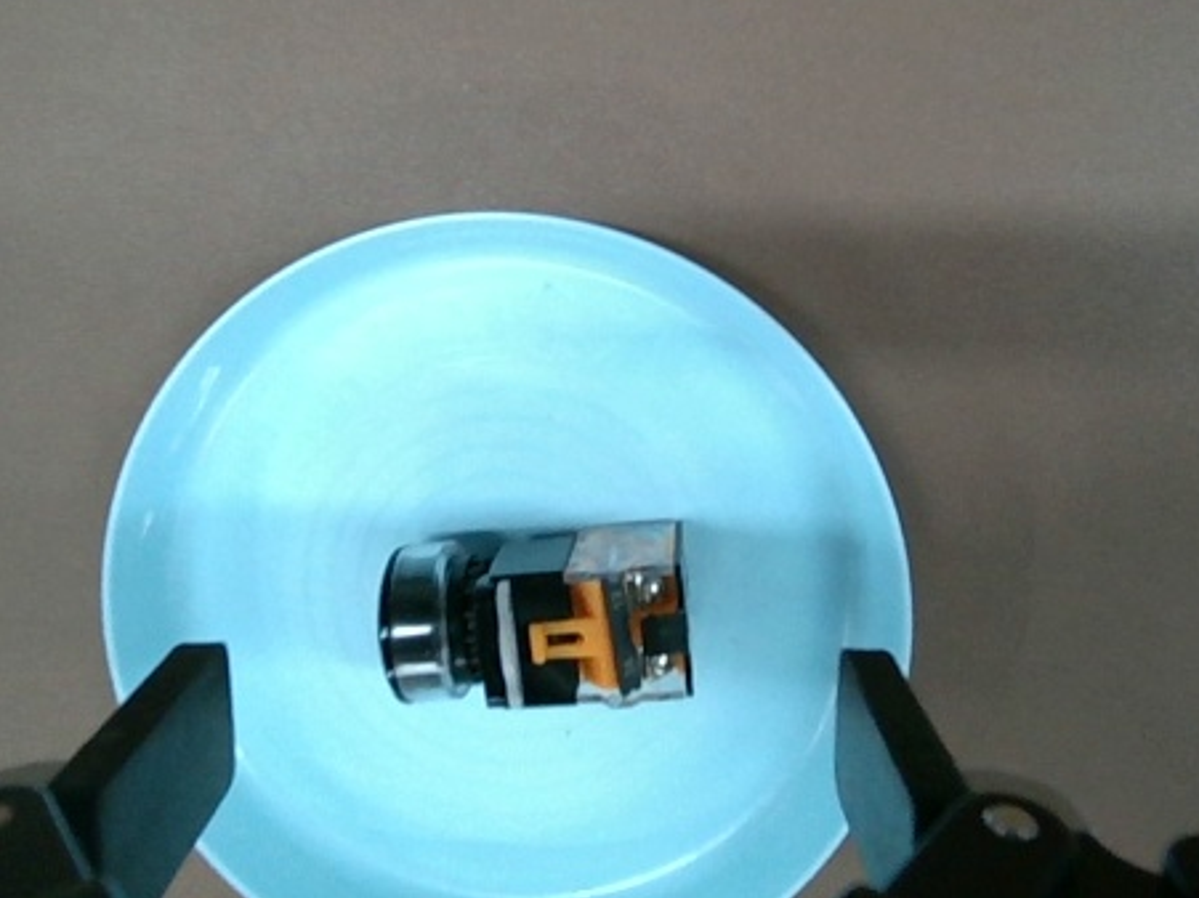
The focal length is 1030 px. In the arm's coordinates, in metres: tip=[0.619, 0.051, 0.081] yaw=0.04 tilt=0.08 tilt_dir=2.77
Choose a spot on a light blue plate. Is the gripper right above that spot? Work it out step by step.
Light blue plate: pixel (514, 359)
Going straight down, the gripper lands at: (568, 596)
Gap right in the picture ~ -0.014 m
Gap up in the picture ~ 0.048 m
Picture right, in the arm's axes = (cos(yaw), sin(yaw)) = (cos(0.04), sin(0.04)) = (0.999, 0.040)
Picture up, in the arm's axes = (-sin(yaw), cos(yaw)) = (-0.040, 0.999)
Move = gap right * picture right + gap up * picture up = -0.014 * (0.999, 0.040) + 0.048 * (-0.040, 0.999) = (-0.016, 0.047) m
Target = tip + move = (0.619, 0.051) + (-0.016, 0.047) = (0.603, 0.098) m
Distance to move = sqrt((-0.016)**2 + 0.047**2) = 0.050 m
Lined up (within 0.02 m)? 0.050 >= 0.02, so no
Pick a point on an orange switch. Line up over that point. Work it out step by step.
Orange switch: pixel (541, 633)
Going straight down, the gripper lands at: (568, 596)
Gap right in the picture ~ -0.006 m
Gap up in the picture ~ -0.008 m
Picture right, in the arm's axes = (cos(yaw), sin(yaw)) = (cos(0.04), sin(0.04)) = (0.999, 0.040)
Picture up, in the arm's axes = (-sin(yaw), cos(yaw)) = (-0.040, 0.999)
Move = gap right * picture right + gap up * picture up = -0.006 * (0.999, 0.040) + (-0.008) * (-0.040, 0.999) = (-0.006, -0.008) m
Target = tip + move = (0.619, 0.051) + (-0.006, -0.008) = (0.613, 0.043) m
Distance to move = sqrt((-0.006)**2 + (-0.008)**2) = 0.010 m
Lined up before moving (within 0.02 m)? 0.010 < 0.02, so yes
